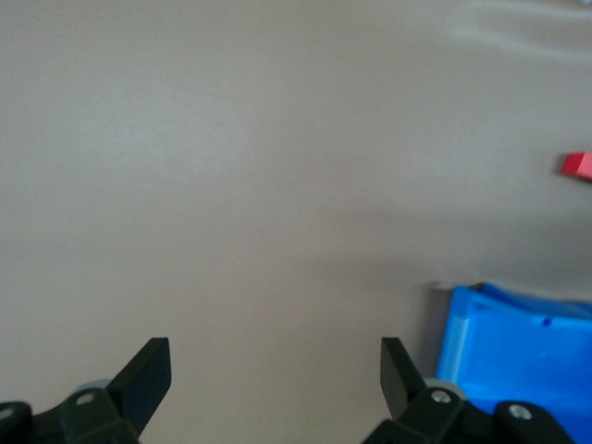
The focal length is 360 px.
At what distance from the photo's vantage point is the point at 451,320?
0.606 metres

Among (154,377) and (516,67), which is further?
(516,67)

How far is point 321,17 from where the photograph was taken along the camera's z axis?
0.556 meters

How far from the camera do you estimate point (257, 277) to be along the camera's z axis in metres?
0.617

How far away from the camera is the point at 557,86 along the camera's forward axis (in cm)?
58.9

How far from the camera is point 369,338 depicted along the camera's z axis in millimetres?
641

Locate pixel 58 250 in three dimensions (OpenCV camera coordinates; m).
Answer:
(-0.402, 0.041, 0.596)

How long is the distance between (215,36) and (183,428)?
2.235ft

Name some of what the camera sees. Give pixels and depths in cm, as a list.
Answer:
- red cube (577, 166): 58.3 cm
- bin (517, 361): 64.9 cm

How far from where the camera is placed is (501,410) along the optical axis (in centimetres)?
9.8

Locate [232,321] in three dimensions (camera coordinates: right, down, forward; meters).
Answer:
(-0.115, 0.167, 0.627)

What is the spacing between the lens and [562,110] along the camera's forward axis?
596 mm

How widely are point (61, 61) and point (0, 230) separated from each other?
293mm

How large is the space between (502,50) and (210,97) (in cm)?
47.7

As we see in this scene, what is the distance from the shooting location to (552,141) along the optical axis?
1.980 ft

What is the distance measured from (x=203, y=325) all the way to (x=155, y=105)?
37.4 centimetres

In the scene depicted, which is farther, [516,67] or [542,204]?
[542,204]

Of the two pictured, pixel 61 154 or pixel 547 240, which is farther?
pixel 547 240
